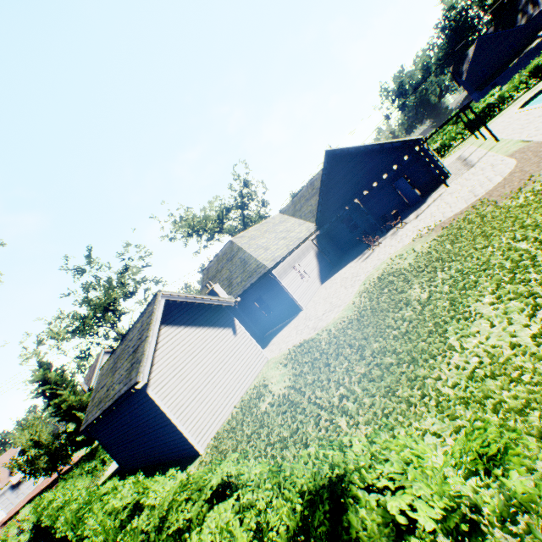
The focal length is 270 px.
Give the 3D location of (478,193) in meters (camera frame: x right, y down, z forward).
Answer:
(8.96, -3.34, 11.68)

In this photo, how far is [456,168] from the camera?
2039 centimetres

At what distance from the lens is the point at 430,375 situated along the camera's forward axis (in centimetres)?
497

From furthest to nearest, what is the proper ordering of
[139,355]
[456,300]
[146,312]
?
1. [146,312]
2. [139,355]
3. [456,300]

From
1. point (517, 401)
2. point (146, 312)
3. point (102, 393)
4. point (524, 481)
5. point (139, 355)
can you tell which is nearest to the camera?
point (524, 481)

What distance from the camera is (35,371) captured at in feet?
121

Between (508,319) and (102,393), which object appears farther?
(102,393)

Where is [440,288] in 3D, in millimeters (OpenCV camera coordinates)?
(4511, 461, 7199)

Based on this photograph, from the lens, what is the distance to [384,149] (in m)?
20.5

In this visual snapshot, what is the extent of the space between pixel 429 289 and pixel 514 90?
35944 millimetres

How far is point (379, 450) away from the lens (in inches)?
83.4

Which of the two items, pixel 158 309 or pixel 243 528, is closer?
pixel 243 528

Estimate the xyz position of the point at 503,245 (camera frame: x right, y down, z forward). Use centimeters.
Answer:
(590, -66, 688)

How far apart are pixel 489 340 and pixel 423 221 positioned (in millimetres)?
11483

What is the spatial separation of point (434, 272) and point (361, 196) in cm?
1460

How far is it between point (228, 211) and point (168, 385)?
125ft

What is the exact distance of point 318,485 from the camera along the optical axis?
2.25 meters

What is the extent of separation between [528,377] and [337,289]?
39.5ft

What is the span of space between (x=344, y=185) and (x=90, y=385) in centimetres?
5234

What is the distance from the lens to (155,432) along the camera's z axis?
10953 mm

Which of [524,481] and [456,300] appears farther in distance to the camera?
[456,300]

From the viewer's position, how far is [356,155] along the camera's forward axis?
2155cm

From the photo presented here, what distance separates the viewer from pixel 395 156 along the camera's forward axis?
20344 millimetres
